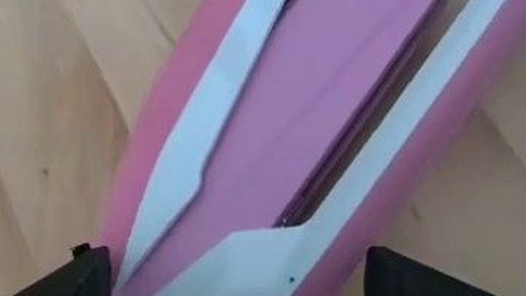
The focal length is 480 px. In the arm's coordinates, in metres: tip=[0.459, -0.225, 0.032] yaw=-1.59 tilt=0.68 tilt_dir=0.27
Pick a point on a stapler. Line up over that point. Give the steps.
Stapler: pixel (245, 222)
Where the gripper would land: (243, 272)
Offset right in the image ≈ 0.002 m
Offset up in the image ≈ 0.010 m
Image right, in the arm's axes = (cos(yaw), sin(yaw)) = (cos(-1.59), sin(-1.59)) = (-0.019, -1.000)
Image up, in the arm's axes = (-sin(yaw), cos(yaw)) = (1.000, -0.019)
Move = offset right * image right + offset up * image up = 0.002 * (-0.019, -1.000) + 0.010 * (1.000, -0.019) = (0.010, -0.002) m
Goal = tip + move = (0.459, -0.225) + (0.010, -0.002) = (0.469, -0.227) m
Distance to move = sqrt(0.010^2 + (-0.002)^2) = 0.010 m
Lined up before the move (within 0.02 m)? 0.010 < 0.02, so yes
